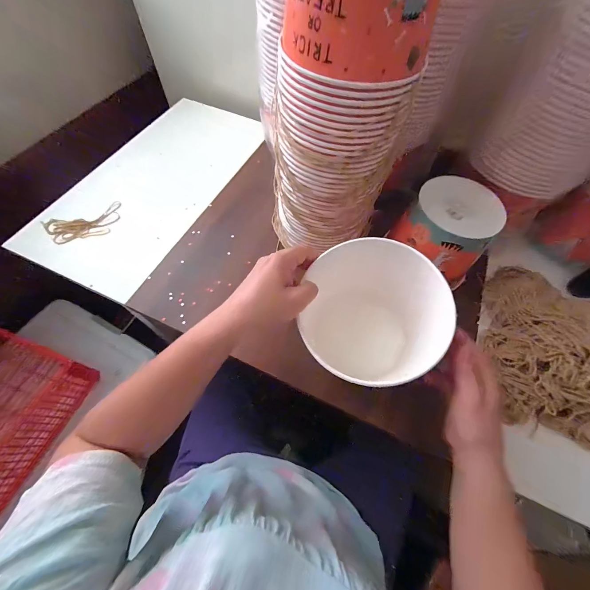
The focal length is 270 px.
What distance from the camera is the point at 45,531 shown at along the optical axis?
0.627 ft

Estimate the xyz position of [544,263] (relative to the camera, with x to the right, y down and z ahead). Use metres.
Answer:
(0.473, -0.059, 0.517)

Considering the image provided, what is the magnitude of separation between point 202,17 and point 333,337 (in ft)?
3.38

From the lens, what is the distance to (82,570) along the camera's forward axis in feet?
0.60

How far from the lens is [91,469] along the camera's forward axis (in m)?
0.24

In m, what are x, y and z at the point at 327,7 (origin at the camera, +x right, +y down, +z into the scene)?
(0.028, -0.248, 0.236)

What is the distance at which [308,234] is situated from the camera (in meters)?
0.45

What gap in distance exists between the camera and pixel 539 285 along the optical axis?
1.525 ft

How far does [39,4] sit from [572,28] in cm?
105.7

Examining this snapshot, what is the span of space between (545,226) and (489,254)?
92mm

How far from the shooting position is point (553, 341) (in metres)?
0.38

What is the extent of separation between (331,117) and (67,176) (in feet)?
3.04

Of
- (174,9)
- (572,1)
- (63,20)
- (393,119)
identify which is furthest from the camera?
(174,9)

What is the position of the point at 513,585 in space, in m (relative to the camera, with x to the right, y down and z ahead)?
(0.202, 0.268, 0.252)

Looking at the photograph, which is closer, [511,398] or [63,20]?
[511,398]

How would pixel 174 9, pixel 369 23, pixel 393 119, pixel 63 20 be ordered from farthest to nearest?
pixel 174 9 > pixel 63 20 > pixel 393 119 > pixel 369 23

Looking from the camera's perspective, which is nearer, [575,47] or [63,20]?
[575,47]

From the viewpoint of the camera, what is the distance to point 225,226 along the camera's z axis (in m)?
0.55

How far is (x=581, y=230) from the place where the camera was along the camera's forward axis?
1.528 ft

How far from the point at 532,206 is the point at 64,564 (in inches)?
28.13

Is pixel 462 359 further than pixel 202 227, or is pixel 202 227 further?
pixel 202 227

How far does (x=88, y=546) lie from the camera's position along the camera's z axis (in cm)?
19.5

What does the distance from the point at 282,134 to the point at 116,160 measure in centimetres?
49.3
